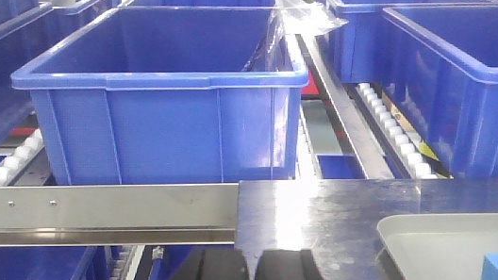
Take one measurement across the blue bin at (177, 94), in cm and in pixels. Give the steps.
Actual size ~ 32.1 cm
Edges: (32, 97), (299, 93)
Size in the image = sqrt((299 - 32)**2 + (97 - 93)**2) = 267 px
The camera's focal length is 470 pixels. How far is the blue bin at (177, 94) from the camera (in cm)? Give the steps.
Distance from the camera = focal length * actual size / size in the image = 470 * 32.1 / 267 = 56.5 cm
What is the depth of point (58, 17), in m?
0.979
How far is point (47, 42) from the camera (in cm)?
94.6
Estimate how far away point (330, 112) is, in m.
0.879
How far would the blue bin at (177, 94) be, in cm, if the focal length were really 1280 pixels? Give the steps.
Distance from the camera = focal length * actual size / size in the image = 1280 * 32.1 / 267 = 153.9 cm
